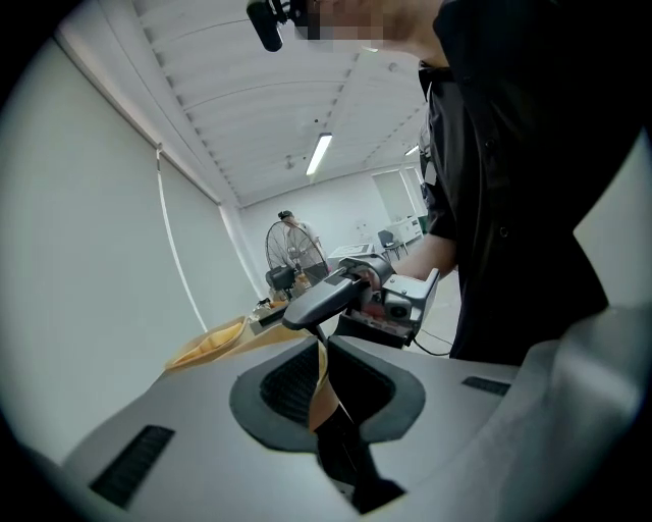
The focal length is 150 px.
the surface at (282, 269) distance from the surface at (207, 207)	1.66 metres
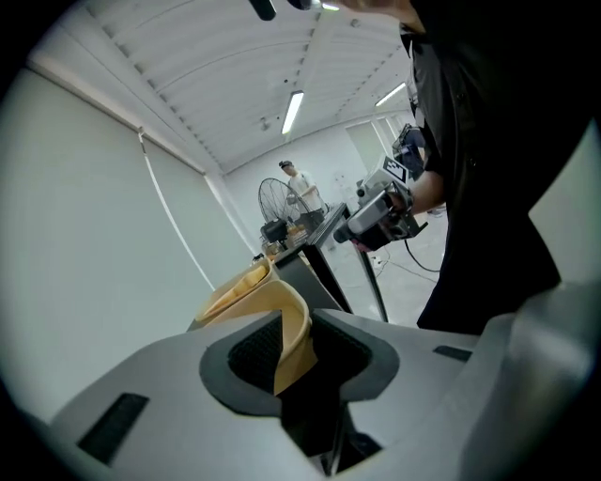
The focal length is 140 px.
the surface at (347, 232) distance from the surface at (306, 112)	3.62 metres
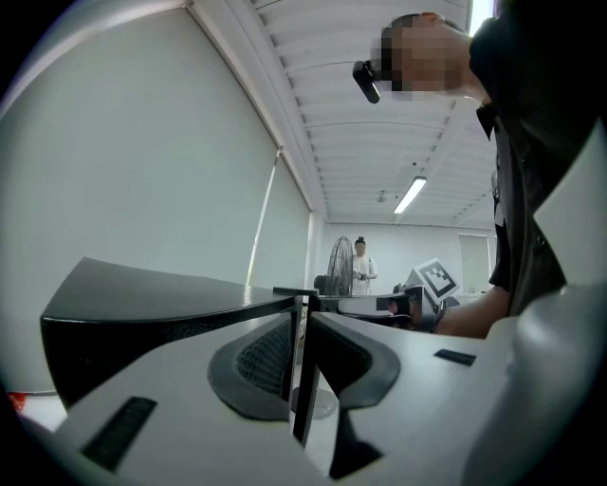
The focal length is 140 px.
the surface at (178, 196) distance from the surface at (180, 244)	0.25 metres
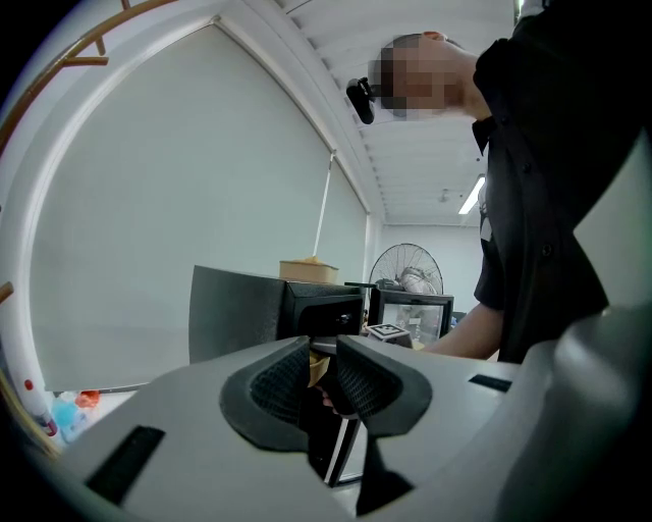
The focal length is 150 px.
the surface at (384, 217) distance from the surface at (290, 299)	3.76 metres
